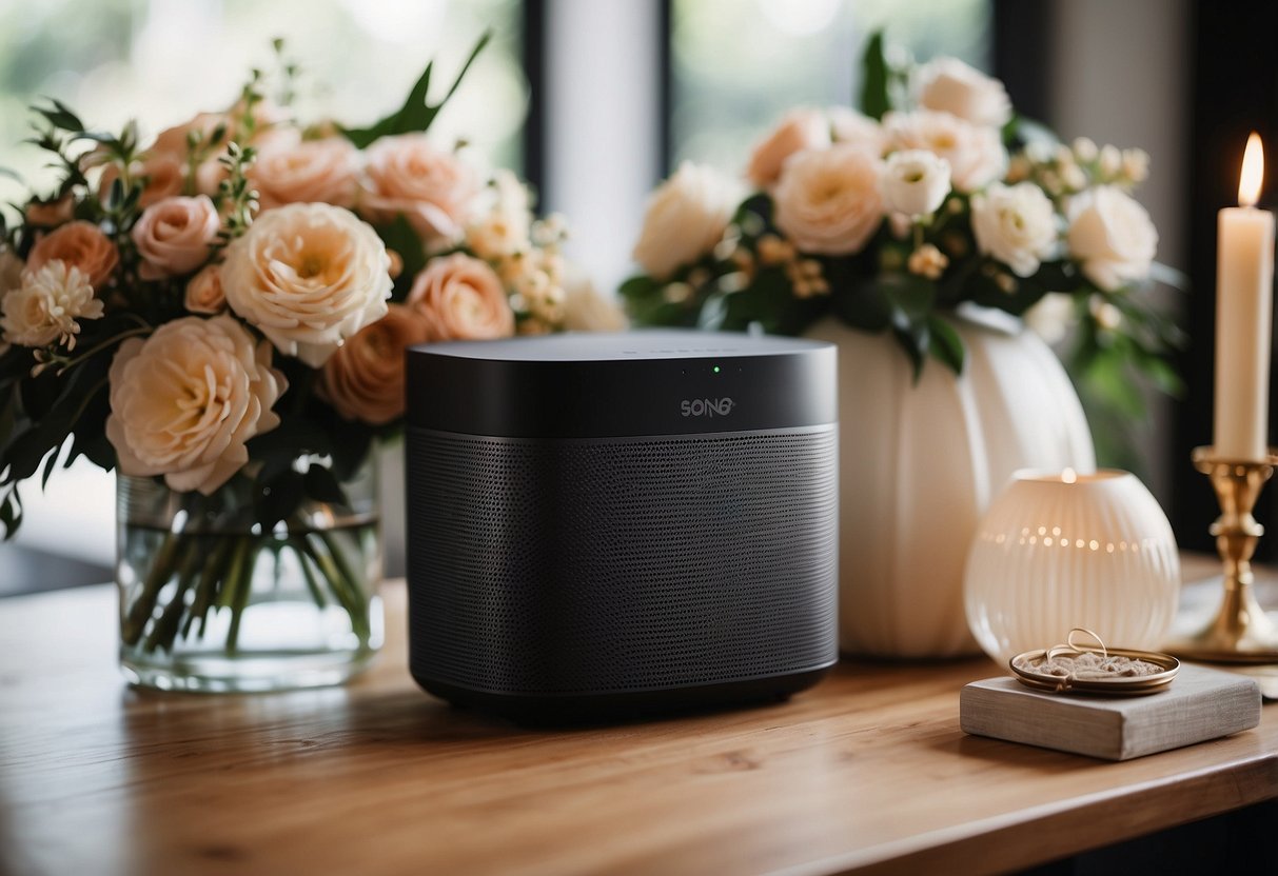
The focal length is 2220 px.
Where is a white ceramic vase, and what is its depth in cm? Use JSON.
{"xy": [936, 472], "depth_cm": 109.9}
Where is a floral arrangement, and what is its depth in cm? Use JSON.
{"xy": [917, 230], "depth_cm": 111.5}
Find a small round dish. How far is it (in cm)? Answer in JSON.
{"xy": [1097, 682], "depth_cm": 93.0}
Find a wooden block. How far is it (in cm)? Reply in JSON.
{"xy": [1112, 717], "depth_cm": 91.2}
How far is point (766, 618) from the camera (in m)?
1.002
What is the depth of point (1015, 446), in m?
1.112
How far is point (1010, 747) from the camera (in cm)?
94.3
